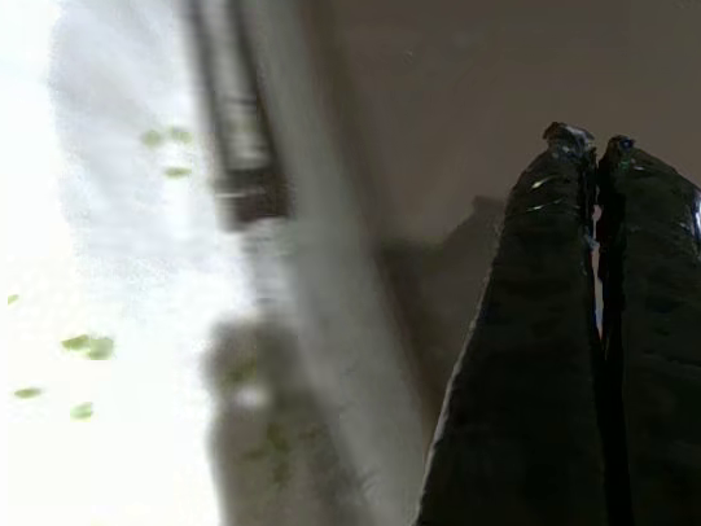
Find the distance between the spot at pixel <456, 106> and the camera.

about 25.6 cm

Tell me the distance from the viewpoint to the spot at pixel <60, 176>.

about 43.6 cm

Depth estimate for the spot at pixel <241, 509>, please.

about 38.3 cm

What's the depth of the spot at pixel <87, 457> in this frame?

about 38.4 cm

Estimate the camera's range to the spot at pixel <137, 286>.

about 41.8 cm

Distance of the spot at pixel <97, 469> from the lens?

about 38.3 cm

Give me the range from the camera to the spot at pixel <51, 4>.

about 47.2 cm

